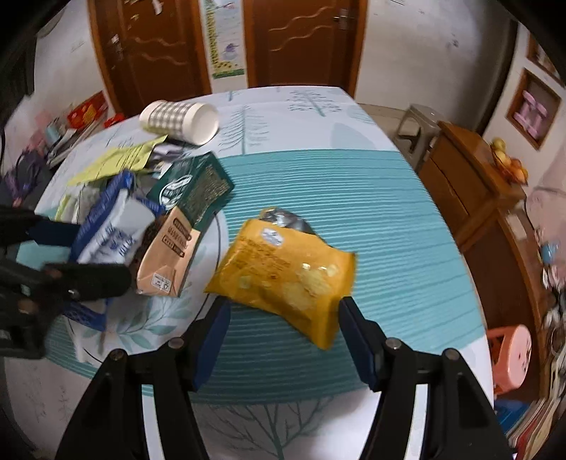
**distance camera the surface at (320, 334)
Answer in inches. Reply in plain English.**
About 4.6 inches.

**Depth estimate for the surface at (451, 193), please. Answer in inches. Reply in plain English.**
31.8 inches, roughly.

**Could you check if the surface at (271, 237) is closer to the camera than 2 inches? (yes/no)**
no

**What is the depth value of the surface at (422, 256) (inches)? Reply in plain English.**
6.0 inches or so.

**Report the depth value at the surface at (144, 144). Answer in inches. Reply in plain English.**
Maybe 7.7 inches.

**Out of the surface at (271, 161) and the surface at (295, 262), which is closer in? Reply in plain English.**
The surface at (295, 262) is nearer the lens.

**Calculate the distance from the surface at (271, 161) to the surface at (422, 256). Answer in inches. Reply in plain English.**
Estimated: 6.6 inches.

